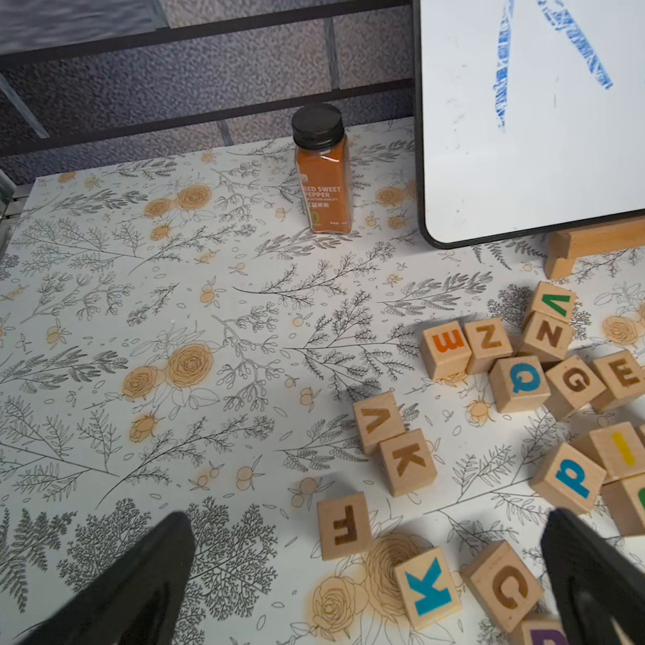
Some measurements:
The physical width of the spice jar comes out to 4 cm.
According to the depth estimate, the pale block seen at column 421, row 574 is 20 cm from the camera.
